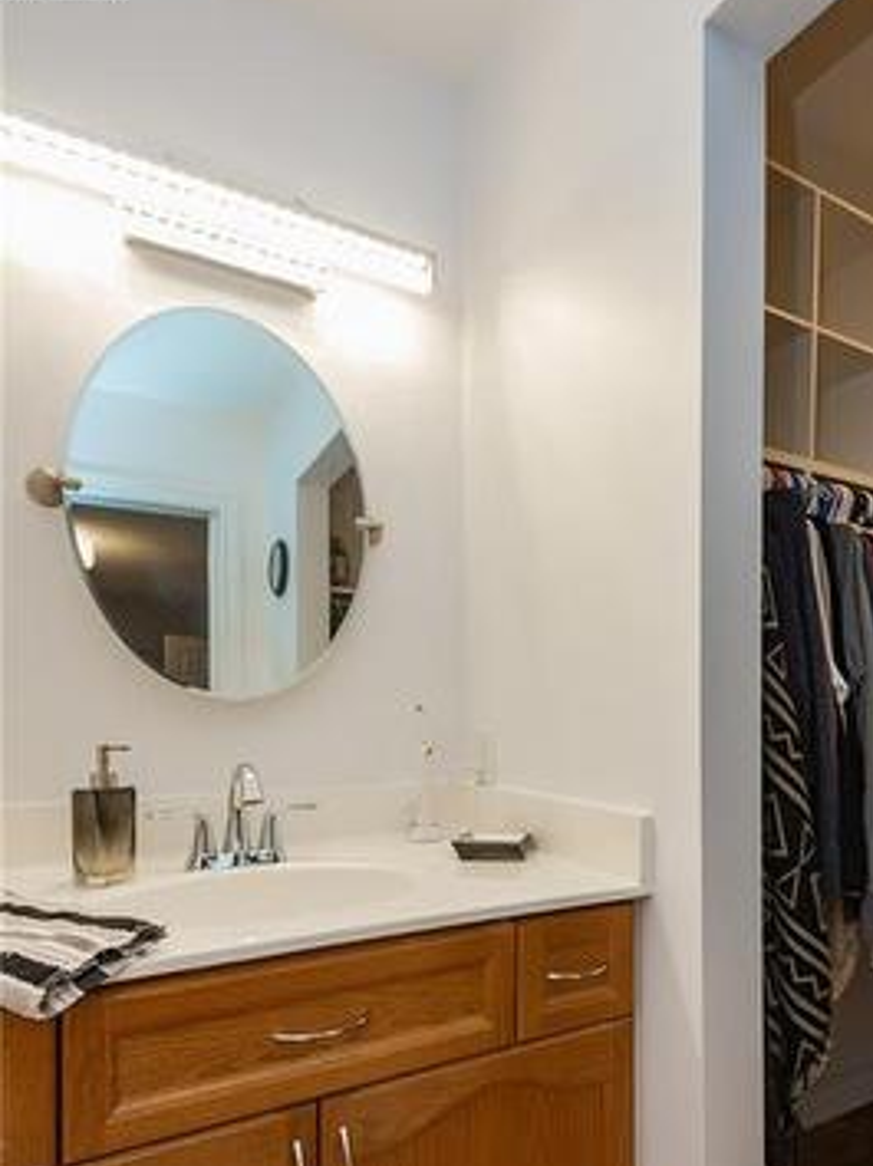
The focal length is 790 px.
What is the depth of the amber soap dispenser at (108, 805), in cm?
121.6
